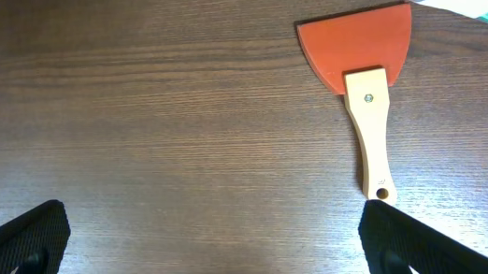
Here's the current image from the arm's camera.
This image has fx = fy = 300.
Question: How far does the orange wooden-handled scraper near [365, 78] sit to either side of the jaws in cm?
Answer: right by 13.8

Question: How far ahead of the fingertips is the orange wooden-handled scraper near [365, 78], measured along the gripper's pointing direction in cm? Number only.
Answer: 18.5

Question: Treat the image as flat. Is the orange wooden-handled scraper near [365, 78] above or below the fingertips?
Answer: above

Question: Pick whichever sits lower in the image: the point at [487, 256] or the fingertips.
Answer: the point at [487, 256]

